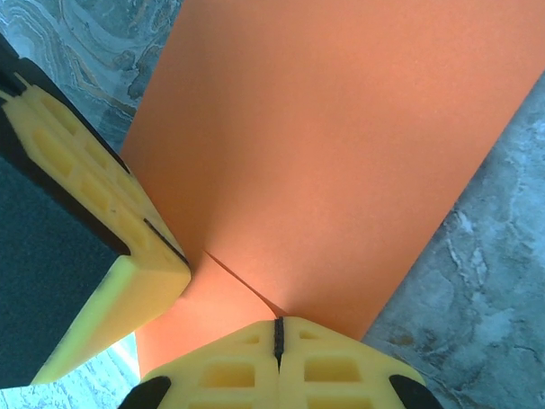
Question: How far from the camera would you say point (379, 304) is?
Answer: About 8.6cm

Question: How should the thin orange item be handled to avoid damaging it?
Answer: Gently, without tearing or crumpling it

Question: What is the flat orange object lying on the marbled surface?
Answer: A sheet of paper

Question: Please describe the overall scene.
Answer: A large orange sheet lies on a blue-grey marbled surface, with a crease or edge visible near its lower end. Yellow gripper fingers with dark details appear at the bottom and the left of the view.

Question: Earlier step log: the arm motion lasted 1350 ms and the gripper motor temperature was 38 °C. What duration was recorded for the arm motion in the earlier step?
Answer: 1350 ms

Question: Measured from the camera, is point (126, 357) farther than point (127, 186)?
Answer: Yes

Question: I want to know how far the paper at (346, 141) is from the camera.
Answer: About 8.8cm

